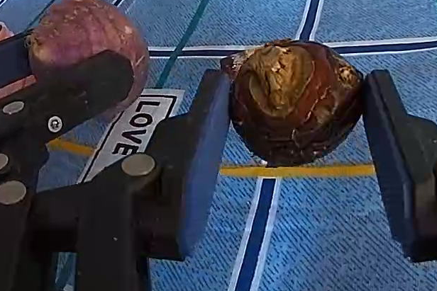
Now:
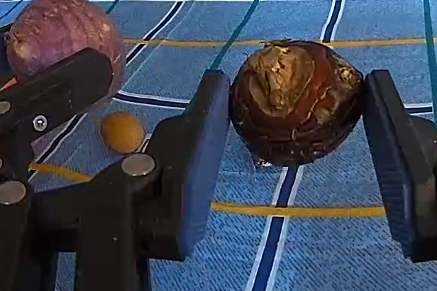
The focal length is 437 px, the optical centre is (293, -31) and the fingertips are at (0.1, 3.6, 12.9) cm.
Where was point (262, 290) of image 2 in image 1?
[252, 266]
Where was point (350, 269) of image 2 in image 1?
[350, 240]
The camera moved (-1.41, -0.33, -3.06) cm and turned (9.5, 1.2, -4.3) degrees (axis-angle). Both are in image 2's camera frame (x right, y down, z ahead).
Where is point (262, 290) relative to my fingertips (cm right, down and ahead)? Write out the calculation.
Match in image 1: (252, 266)
Lens distortion: too large to triangulate
Depth ≈ 14.6 cm
Right of the camera ≈ -1.3 cm
Down from the camera ≈ 13.4 cm
From the fingertips = (right, down, depth) − fingertips = (-1.3, 13.4, 14.6) − (0.1, 3.6, 12.9) = (-1.4, 9.8, 1.7) cm
Would the fingertips close on that exact spot? no
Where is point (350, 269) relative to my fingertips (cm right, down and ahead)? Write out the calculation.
Match in image 1: (350, 240)
Lens distortion: too large to triangulate
Depth ≈ 15.1 cm
Right of the camera ≈ 2.4 cm
Down from the camera ≈ 12.6 cm
From the fingertips = (right, down, depth) − fingertips = (2.4, 12.6, 15.1) − (0.1, 3.6, 12.9) = (2.3, 9.0, 2.2) cm
Would the fingertips close on that exact spot? no
